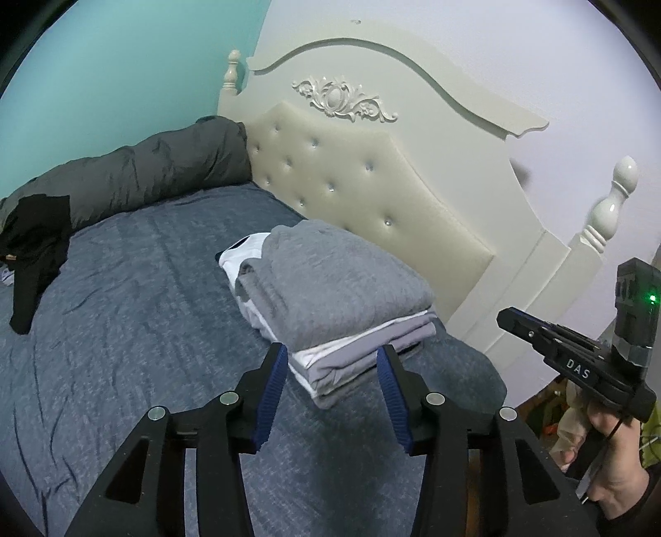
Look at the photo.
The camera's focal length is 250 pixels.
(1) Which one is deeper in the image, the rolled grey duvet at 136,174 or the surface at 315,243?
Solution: The rolled grey duvet at 136,174 is farther.
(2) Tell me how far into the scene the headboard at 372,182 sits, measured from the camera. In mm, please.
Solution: 550 mm, roughly.
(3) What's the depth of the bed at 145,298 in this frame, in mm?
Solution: About 469 mm.
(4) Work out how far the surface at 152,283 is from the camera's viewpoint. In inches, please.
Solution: Somewhere near 19.9 in.
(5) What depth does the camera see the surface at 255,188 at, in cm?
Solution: Around 88.2 cm.
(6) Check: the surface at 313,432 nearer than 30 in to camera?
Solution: Yes
